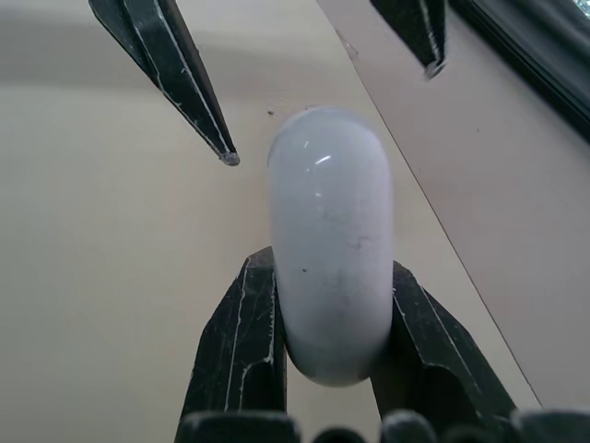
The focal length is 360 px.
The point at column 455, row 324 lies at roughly 6.5 centimetres from the camera.
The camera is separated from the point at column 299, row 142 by 6.4 centimetres.
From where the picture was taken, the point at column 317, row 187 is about 6.0 centimetres away.
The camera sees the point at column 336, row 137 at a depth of 6.3 centimetres.
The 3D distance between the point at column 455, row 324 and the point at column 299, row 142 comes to 4.3 centimetres.
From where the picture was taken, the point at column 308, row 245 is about 6.1 centimetres away.
